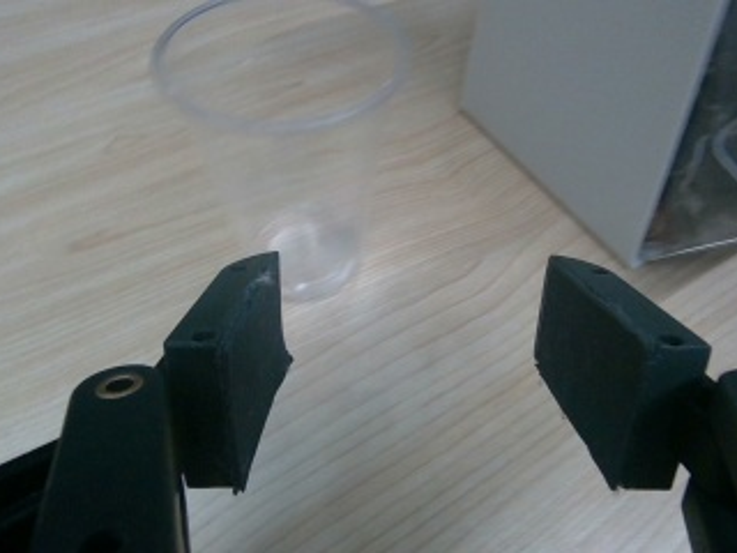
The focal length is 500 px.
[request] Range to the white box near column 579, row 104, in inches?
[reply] Looks like 7.9 in.
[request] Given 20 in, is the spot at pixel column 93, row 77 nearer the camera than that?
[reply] yes
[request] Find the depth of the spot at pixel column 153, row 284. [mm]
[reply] Depth: 205 mm.
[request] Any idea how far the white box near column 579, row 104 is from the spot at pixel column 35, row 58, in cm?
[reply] Approximately 30.3 cm.
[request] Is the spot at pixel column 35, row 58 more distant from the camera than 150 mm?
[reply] yes
